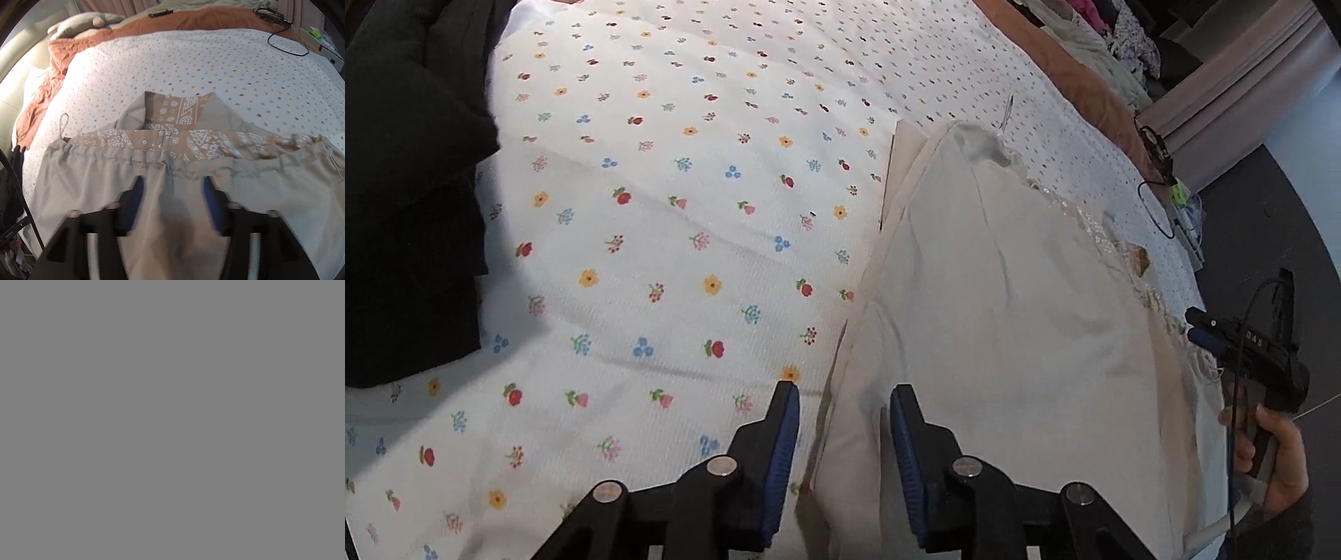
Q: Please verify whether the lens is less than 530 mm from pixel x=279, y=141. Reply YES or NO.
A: YES
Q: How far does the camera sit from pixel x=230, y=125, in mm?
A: 258 mm
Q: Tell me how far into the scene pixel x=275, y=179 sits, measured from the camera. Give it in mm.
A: 187 mm
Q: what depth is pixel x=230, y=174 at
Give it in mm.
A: 205 mm
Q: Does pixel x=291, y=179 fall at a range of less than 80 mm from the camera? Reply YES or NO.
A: NO
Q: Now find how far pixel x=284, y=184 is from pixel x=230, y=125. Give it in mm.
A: 155 mm
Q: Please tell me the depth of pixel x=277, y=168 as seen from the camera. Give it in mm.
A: 193 mm
